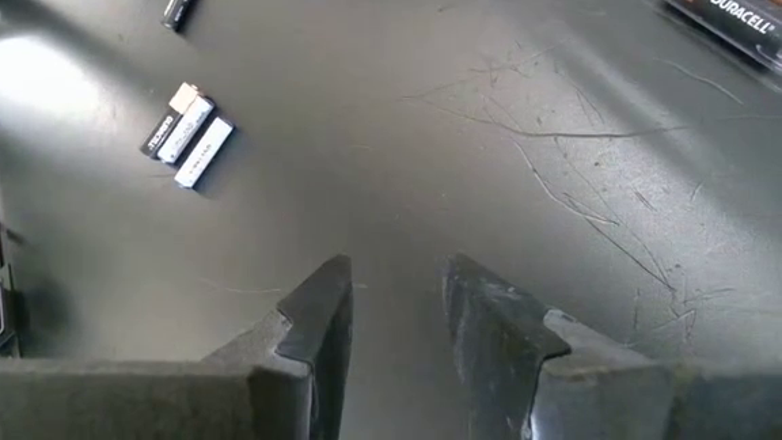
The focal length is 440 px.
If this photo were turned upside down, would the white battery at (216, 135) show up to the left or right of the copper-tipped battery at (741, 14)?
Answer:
right
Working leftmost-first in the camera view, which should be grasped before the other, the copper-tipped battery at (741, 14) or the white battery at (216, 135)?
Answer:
the white battery
